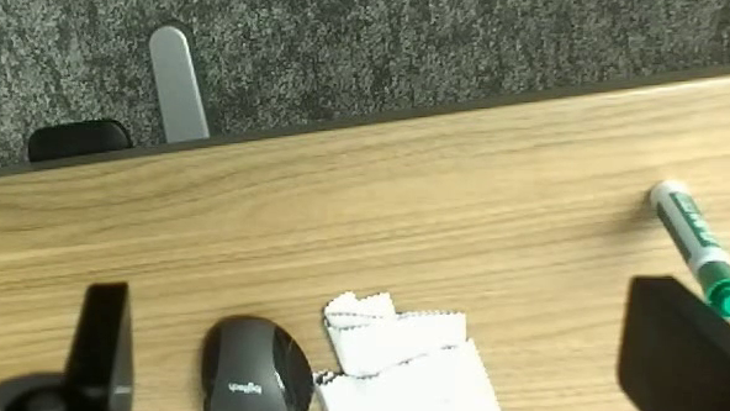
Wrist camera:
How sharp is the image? Slightly blurry
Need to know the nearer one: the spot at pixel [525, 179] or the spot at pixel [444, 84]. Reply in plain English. Closer: the spot at pixel [525, 179]
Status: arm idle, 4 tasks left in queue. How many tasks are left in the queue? 4 tasks
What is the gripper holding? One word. Nothing
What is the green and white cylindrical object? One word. Marker
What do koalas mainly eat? Eucalyptus leaves
